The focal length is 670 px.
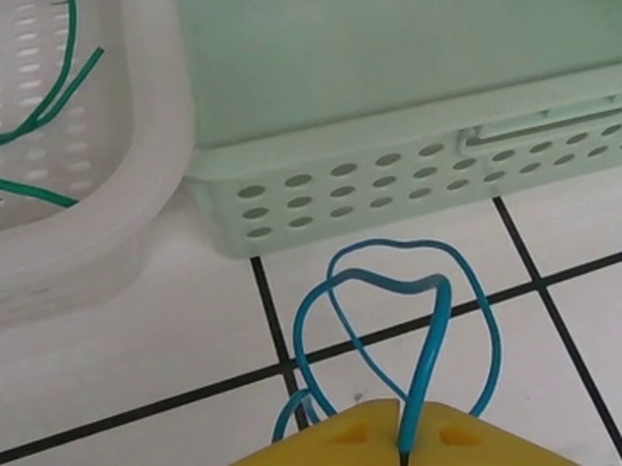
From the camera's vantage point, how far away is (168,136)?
159 millimetres

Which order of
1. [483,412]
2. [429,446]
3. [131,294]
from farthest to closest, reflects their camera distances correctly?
[131,294]
[483,412]
[429,446]

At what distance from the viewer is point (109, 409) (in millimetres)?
236

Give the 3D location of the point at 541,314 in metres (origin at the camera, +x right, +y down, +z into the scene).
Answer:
(0.086, 0.031, 0.244)

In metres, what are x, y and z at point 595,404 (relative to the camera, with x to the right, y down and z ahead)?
(0.100, 0.060, 0.228)

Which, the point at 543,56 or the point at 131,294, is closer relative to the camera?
the point at 131,294

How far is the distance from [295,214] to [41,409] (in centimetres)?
10.5

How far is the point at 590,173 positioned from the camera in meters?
0.271

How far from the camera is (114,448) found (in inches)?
9.05

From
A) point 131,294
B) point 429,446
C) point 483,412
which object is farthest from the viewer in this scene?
point 131,294

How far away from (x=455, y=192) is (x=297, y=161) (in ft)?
0.296

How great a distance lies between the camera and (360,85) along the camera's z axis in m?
0.294

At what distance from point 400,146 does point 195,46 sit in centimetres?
15.4

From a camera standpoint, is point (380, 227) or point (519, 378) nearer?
point (519, 378)

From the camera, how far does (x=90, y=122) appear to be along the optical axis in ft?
0.942

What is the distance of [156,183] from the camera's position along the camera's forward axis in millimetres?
154

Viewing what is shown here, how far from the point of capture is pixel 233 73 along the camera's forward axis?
11.75 inches

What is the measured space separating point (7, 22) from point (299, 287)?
0.608 ft

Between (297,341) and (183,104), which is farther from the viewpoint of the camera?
(297,341)

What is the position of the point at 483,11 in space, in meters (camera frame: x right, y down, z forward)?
(0.084, -0.109, 0.315)

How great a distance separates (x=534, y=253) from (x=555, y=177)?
34 millimetres

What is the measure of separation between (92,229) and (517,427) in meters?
0.155

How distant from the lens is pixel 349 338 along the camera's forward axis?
243mm
